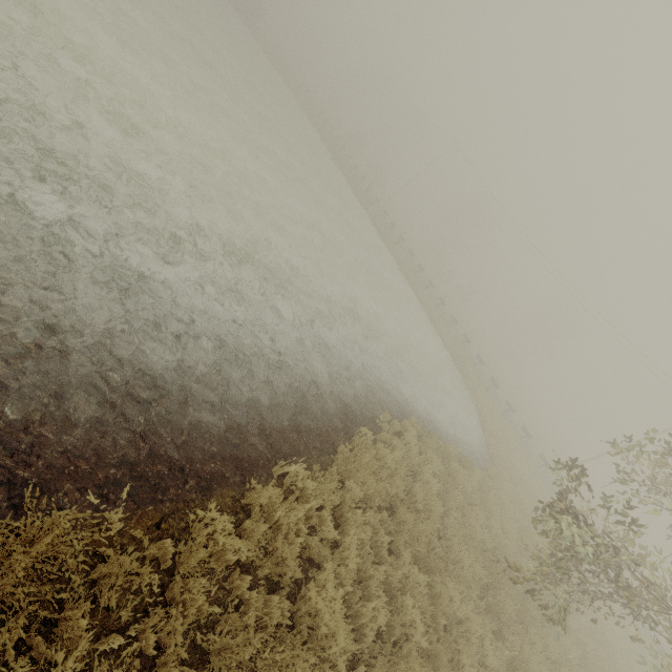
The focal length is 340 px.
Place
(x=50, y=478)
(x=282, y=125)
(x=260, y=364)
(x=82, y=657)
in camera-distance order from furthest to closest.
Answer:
(x=282, y=125) → (x=260, y=364) → (x=50, y=478) → (x=82, y=657)

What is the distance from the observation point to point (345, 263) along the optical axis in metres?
17.1

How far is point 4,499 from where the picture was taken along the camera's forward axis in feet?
9.70

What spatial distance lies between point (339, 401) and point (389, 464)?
1.92 meters

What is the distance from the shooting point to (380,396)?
10.5 meters

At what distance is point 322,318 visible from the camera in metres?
10.6

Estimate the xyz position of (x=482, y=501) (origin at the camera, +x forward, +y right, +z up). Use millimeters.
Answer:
(10555, 4601, -5195)

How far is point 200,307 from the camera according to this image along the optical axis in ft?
21.3

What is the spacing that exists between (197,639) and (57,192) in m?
6.57

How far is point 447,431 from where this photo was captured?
1375 centimetres

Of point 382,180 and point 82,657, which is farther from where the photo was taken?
point 382,180

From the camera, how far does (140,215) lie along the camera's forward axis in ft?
22.2

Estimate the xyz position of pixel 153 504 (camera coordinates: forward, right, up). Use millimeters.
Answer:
(3834, -2079, -1923)

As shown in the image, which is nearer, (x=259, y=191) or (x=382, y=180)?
(x=259, y=191)

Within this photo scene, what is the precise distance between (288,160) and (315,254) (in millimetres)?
9982

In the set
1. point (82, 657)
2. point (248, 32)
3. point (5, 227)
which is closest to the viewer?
point (82, 657)

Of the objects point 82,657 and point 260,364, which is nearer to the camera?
point 82,657

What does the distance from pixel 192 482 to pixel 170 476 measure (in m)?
0.30

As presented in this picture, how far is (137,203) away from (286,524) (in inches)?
266

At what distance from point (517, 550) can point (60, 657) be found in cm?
1162

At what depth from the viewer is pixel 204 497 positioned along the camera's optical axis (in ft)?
14.2

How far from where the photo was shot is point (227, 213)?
32.6 ft
